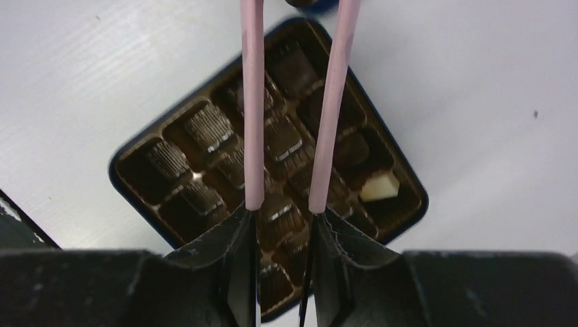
Measure the straight-line distance from the surface at (324, 254) to the surface at (521, 13). Answer in a sentence.

Between the surface at (324, 254) and the surface at (521, 13), the distance is 308 mm.

The surface at (236, 143) is less than 300 mm from camera, true? Return a boolean.

True

Going by depth from the camera, is the surface at (324, 254) the nearer one relative to the surface at (29, 176)? Return a boolean.

True

